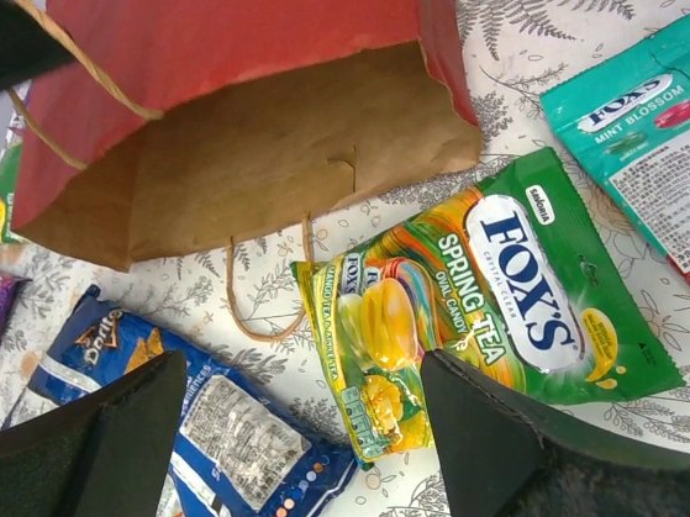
**Question:** I need the teal packet at (623, 116) at the red paper bag at (303, 107). Do I move it left or right in the picture?
Options: left | right
**Answer:** left

**Question:** The red paper bag at (303, 107) doesn't move, so does the green packet at (500, 277) have to travel farther from the camera or closer to the camera to get to it?
Options: closer | farther
**Answer:** farther

**Question:** If the teal packet at (623, 116) is the reference, is the red paper bag at (303, 107) closer to the camera or farther away?
Options: farther | closer
**Answer:** farther

**Question:** Horizontally in the image, is the teal packet at (623, 116) on the left or the right of the green packet at (500, 277)?
Options: right | left
**Answer:** right

**Question:** From the green packet at (500, 277), which vertical direction in the image leads to the red paper bag at (303, 107)? Say up or down.
Options: up | down
**Answer:** up

**Question:** From the teal packet at (623, 116), which vertical direction in the image leads to the green packet at (500, 277)? Say up or down.
Options: up | down
**Answer:** down

